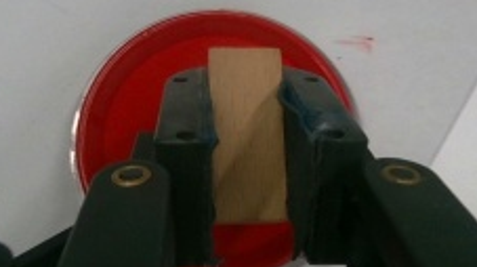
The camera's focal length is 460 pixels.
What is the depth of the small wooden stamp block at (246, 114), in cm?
10.0
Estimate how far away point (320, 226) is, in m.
0.084
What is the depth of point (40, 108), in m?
0.141
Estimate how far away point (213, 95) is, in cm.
9.9
